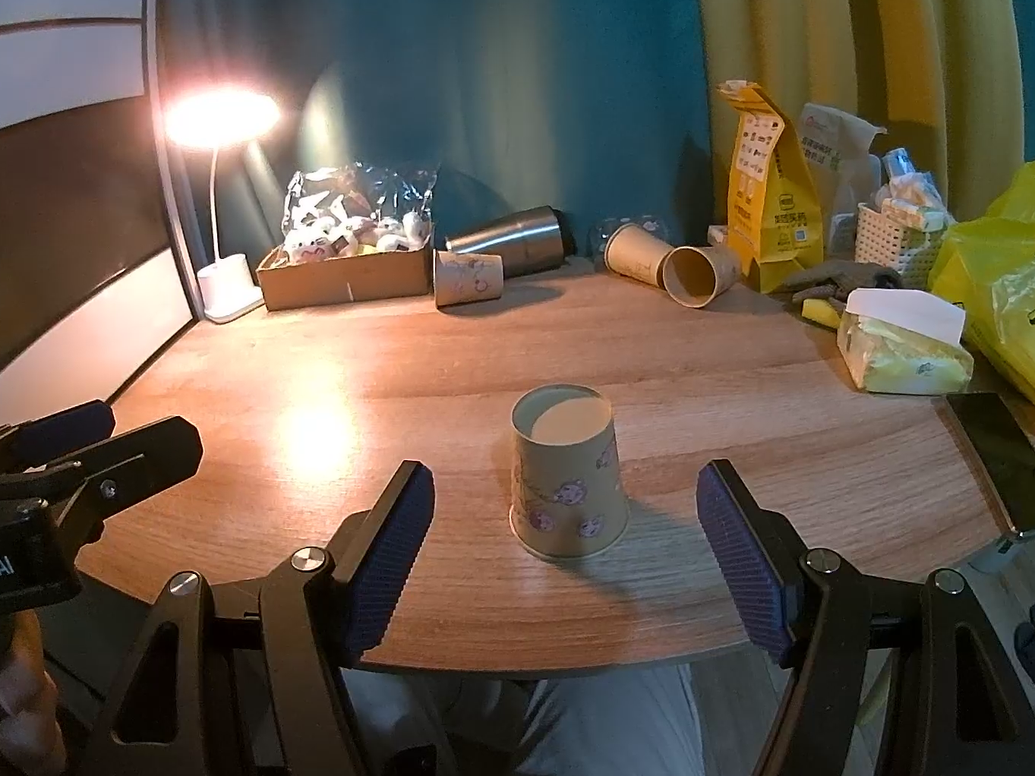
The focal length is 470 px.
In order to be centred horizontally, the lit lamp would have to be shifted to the right.
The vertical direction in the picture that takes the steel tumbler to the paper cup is down.
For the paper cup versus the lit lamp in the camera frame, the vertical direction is down.
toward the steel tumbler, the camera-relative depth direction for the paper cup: farther
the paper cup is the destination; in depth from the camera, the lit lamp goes closer
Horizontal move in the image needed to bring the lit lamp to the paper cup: right.
